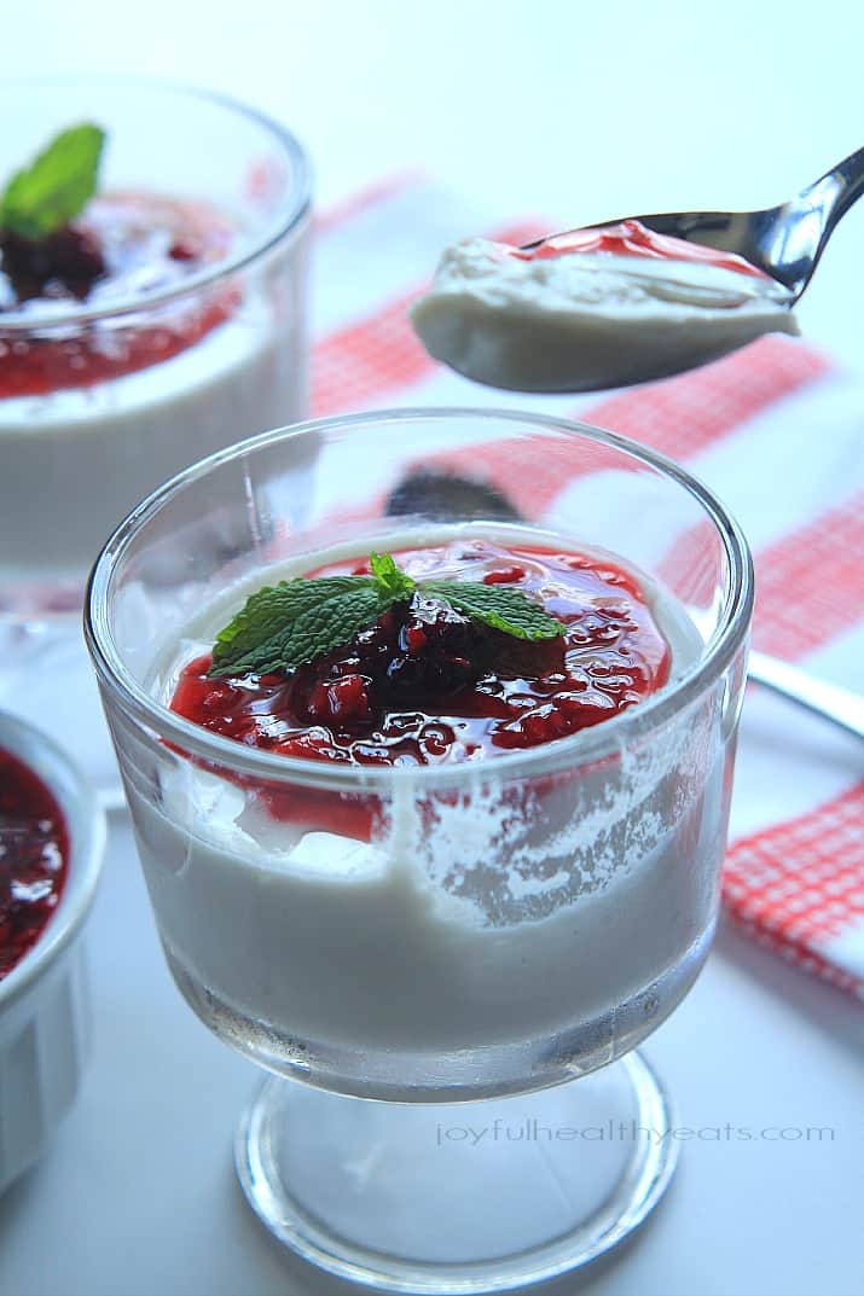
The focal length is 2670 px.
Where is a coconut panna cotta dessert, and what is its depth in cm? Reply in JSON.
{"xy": [430, 812], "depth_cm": 31.7}
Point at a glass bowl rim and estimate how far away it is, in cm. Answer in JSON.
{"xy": [427, 774], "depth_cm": 31.3}
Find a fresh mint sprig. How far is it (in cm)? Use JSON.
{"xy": [352, 610], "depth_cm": 35.3}
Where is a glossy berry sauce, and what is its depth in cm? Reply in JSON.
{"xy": [452, 670], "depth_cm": 34.4}
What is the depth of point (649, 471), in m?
0.36
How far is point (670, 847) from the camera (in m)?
0.34
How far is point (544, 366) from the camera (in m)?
0.39
